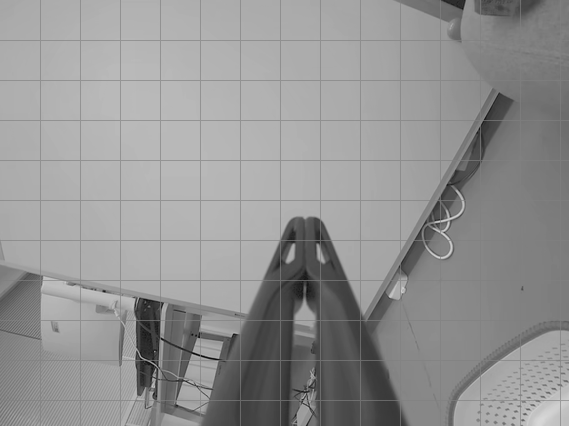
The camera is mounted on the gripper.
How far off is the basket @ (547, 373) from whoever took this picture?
38.5 cm
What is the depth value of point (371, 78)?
62.4 cm
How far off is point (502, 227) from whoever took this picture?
59.3 cm
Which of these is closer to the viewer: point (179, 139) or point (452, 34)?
point (452, 34)
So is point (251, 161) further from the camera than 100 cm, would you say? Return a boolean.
false
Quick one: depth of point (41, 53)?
62.1 cm
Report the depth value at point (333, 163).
72.6 cm
